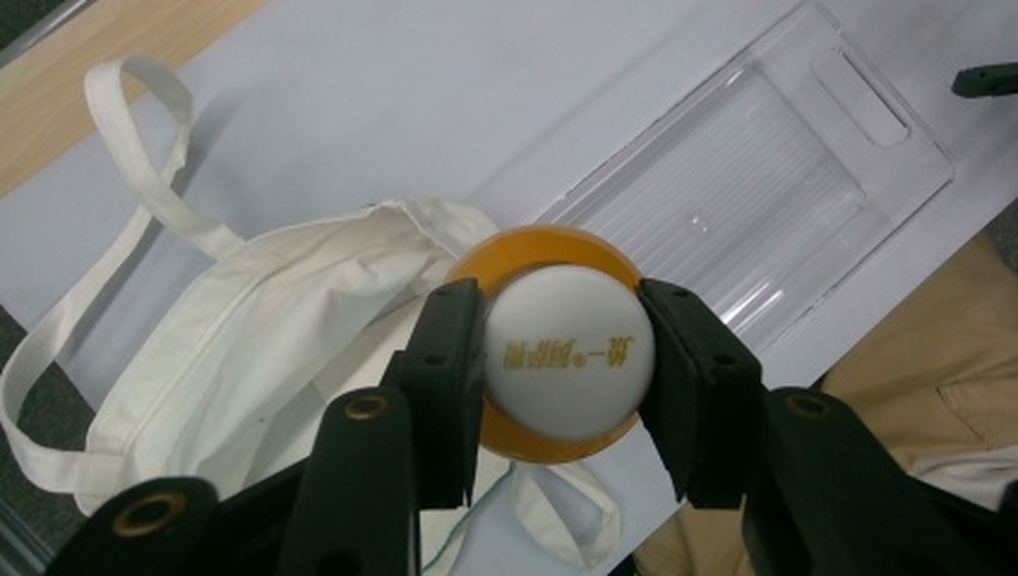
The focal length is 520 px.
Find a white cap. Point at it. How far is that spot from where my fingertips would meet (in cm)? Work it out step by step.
Where the fingertips would meet: at (553, 322), depth ≈ 11.4 cm
White cap: at (567, 330), depth ≈ 9.1 cm
Forward = object depth − fingertip depth = 9.1 − 11.4 = -2.3 cm
Right of the fingertips ≈ 0.1 cm
Down from the fingertips ≈ 0.0 cm
Total distance = √(forward² + right² + down²) = √((-2.3)² + 0.1² + 0.0²) = 2.3 cm
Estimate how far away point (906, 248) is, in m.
0.415
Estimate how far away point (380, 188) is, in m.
0.393
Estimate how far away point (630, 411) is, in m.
0.093
